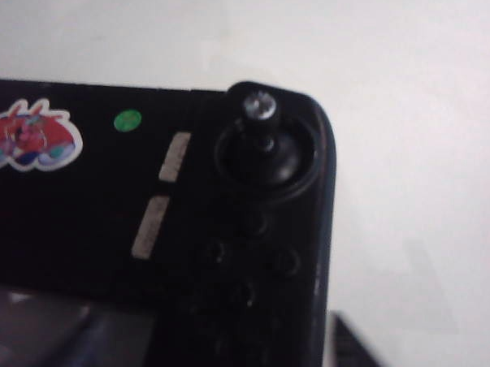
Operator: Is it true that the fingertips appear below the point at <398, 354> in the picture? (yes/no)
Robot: No
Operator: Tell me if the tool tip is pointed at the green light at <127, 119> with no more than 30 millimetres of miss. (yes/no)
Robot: No
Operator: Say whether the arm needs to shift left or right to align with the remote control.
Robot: Left
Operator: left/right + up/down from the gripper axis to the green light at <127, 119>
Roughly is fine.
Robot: 35 millimetres to the left / 30 millimetres up
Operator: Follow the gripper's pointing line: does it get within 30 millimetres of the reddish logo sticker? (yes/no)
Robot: No
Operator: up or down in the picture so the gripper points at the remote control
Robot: Up
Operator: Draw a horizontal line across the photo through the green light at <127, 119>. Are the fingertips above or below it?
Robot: Below
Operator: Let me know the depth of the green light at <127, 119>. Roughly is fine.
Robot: 129 millimetres
